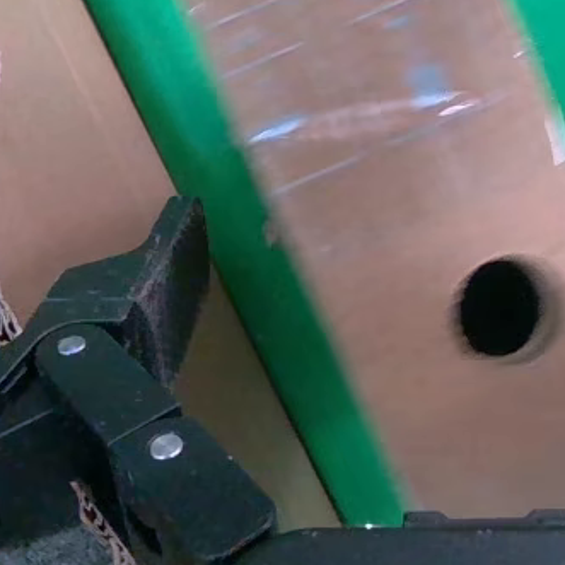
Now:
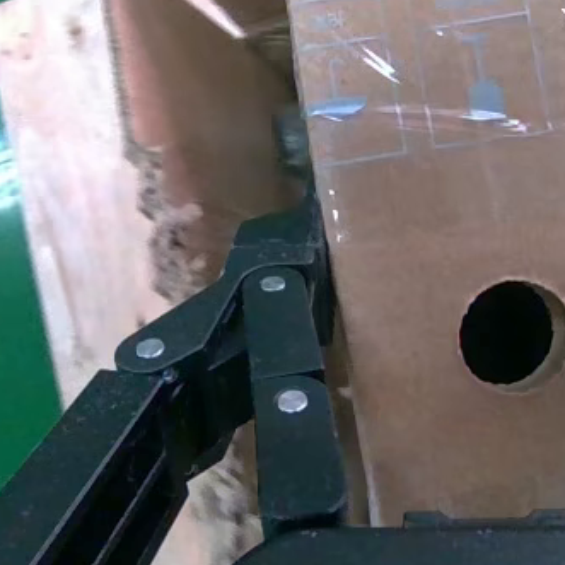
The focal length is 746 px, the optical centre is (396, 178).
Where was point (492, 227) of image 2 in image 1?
moved
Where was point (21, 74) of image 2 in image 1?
out of view
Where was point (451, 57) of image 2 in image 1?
moved
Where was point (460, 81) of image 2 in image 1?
moved
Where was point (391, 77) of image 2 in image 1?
moved
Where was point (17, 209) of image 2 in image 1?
out of view
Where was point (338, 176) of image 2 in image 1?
moved
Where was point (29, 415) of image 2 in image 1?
out of view
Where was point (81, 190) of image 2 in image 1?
out of view
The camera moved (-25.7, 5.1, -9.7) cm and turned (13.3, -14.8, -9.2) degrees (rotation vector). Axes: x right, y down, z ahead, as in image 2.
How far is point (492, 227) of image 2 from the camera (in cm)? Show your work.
Same point in image 1: it moved, so can't triangulate
Depth ≈ 13.9 cm
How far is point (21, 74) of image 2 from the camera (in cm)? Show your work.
Same point in image 1: out of view, so can't triangulate
Depth ≈ 54.4 cm
